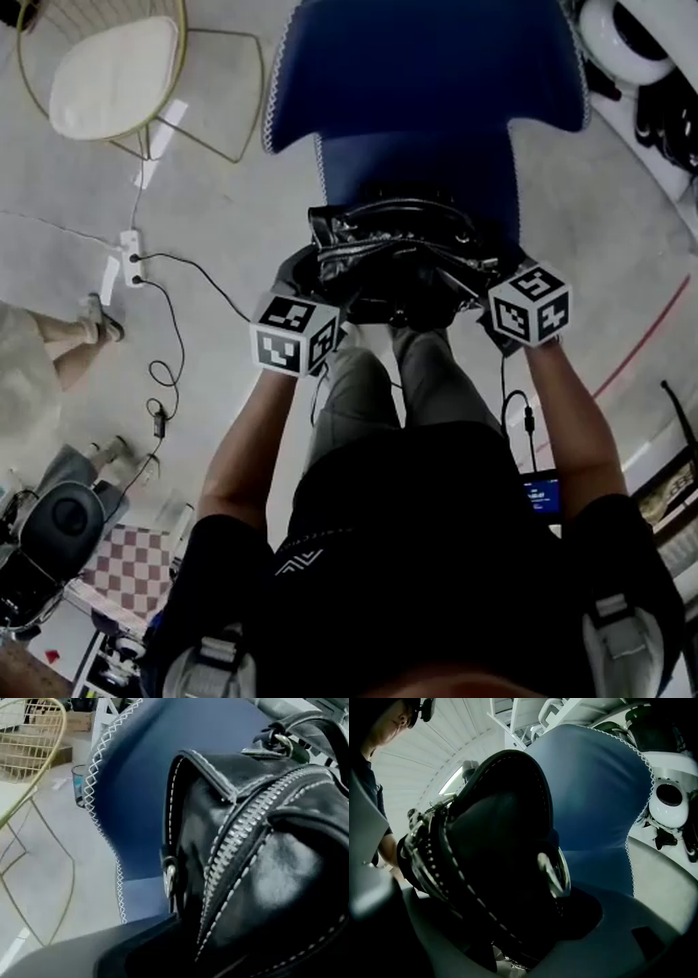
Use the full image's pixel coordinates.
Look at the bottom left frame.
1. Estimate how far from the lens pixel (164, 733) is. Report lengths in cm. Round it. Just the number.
20
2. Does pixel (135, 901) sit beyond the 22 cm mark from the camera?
yes
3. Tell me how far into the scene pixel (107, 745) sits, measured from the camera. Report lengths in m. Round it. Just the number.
0.15
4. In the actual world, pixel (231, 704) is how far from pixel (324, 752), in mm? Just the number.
1235
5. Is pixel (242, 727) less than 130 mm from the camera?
no
